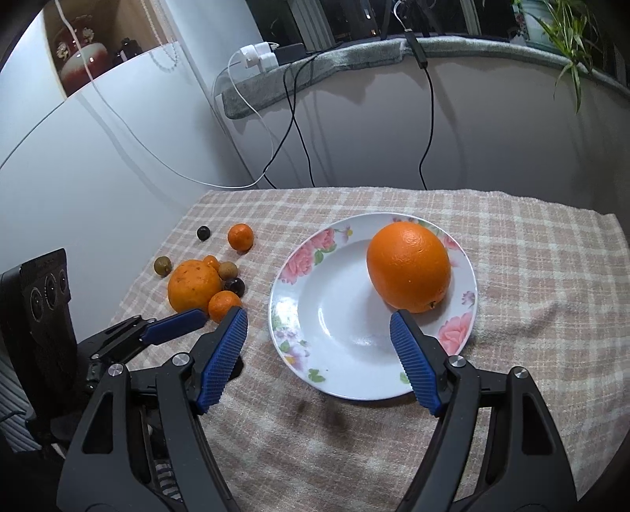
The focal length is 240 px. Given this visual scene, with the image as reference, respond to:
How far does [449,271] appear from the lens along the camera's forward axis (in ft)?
0.535

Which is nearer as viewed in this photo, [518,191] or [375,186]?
[518,191]

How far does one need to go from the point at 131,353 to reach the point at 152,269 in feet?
1.020

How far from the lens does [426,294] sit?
158 millimetres

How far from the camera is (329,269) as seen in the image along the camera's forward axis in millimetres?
243

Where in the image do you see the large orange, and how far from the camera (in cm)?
(410, 272), 15.8 cm

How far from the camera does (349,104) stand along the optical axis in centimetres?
39.1

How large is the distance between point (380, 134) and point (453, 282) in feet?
1.121

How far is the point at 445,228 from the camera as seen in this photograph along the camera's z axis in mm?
244

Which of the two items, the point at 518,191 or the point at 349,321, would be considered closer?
the point at 349,321

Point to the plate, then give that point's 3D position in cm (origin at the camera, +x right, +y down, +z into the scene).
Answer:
(311,299), at (-0.5, 4.8, 22.6)

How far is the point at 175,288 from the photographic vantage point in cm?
24.7

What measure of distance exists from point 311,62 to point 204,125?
311 millimetres

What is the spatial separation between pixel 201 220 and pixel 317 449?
434mm

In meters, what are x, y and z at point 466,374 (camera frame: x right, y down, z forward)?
(0.049, 0.042, 0.061)

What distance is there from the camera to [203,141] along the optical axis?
505 millimetres

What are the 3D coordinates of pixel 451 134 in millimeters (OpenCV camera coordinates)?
(237, -202, 347)

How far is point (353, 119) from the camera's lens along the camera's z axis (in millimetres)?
414

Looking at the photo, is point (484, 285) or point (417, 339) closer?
point (417, 339)
